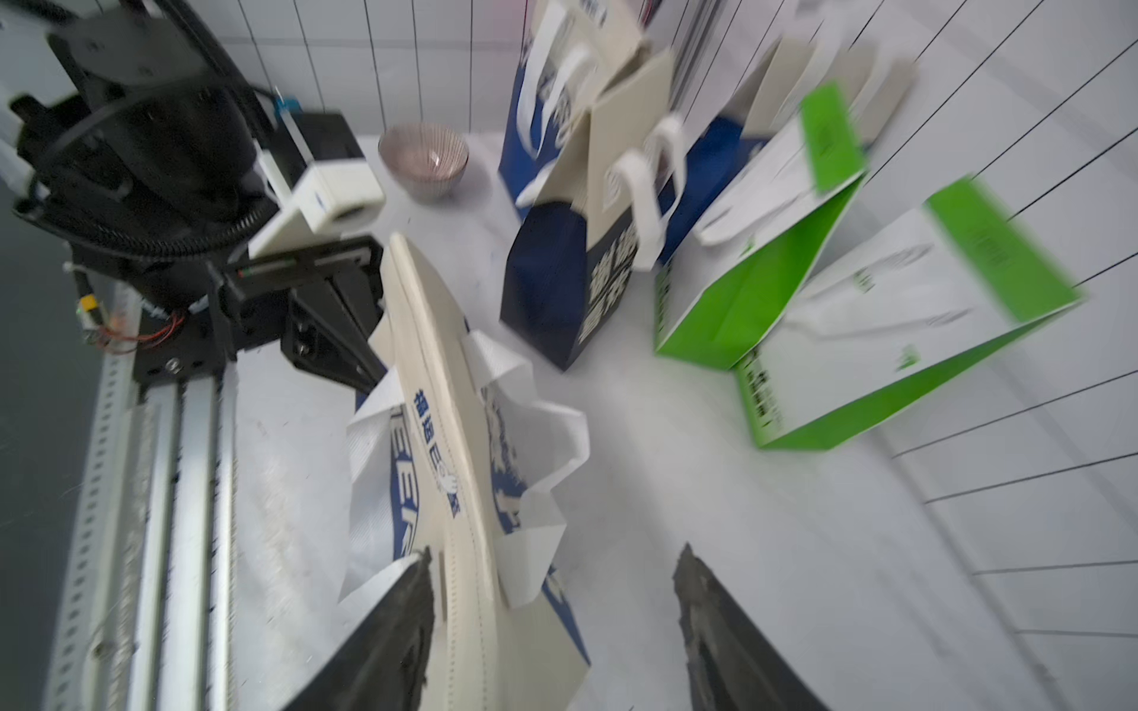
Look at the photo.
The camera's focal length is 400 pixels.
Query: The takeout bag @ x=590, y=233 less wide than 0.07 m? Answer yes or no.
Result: no
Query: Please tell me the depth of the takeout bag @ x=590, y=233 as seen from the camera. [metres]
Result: 0.310 m
